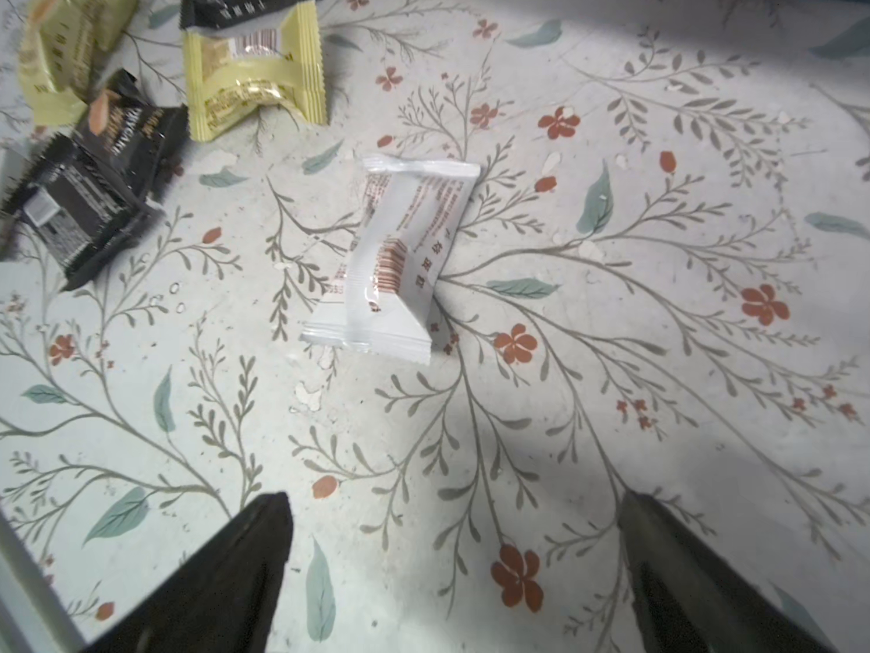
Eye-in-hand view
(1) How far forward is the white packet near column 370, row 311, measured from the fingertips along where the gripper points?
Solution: 6.7 cm
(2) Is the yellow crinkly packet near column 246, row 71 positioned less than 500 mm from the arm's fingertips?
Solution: yes
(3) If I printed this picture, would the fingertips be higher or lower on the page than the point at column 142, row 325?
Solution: lower
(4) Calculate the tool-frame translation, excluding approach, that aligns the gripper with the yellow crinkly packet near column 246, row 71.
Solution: left: 10.3 cm, then up: 9.4 cm
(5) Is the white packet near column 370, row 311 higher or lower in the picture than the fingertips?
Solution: higher
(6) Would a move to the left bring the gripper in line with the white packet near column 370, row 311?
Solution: yes
